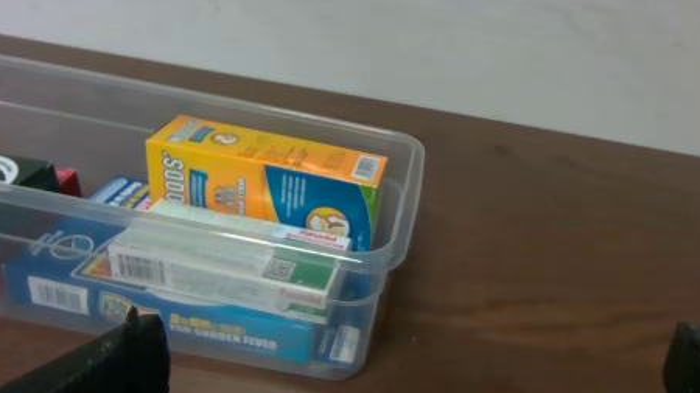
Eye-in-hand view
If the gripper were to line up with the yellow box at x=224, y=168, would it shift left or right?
left
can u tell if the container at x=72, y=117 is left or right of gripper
left
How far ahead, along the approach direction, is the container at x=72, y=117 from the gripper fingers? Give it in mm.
approx. 249 mm
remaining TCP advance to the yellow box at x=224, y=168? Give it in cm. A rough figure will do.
approx. 20 cm
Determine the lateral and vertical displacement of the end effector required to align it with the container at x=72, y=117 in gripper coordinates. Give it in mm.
left: 232 mm, then down: 33 mm
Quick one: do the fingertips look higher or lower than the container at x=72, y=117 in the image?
lower
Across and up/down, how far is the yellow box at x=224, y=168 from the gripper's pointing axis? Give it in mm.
left: 115 mm, then down: 51 mm
